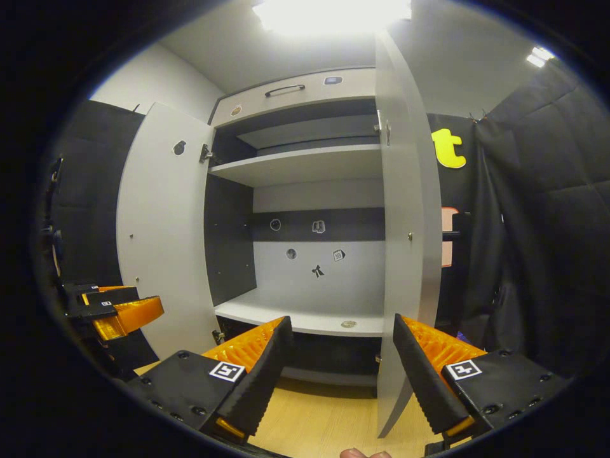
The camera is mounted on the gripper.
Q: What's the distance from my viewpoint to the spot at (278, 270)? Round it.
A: About 74 centimeters.
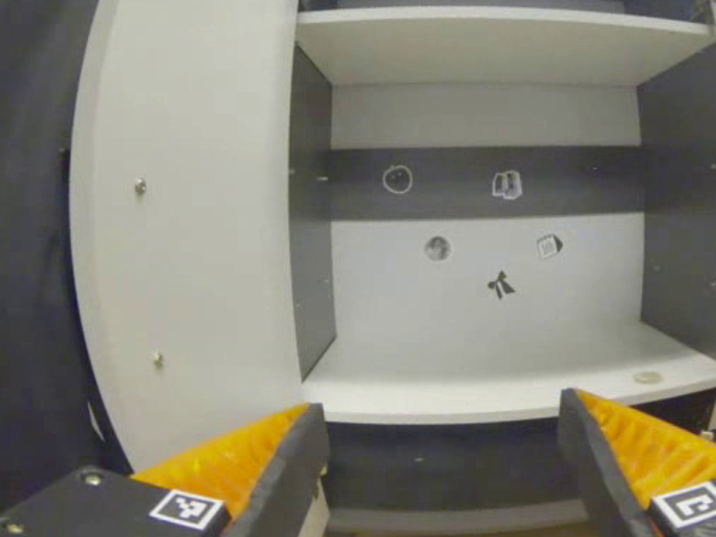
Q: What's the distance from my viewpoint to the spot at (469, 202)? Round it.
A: About 74 centimeters.
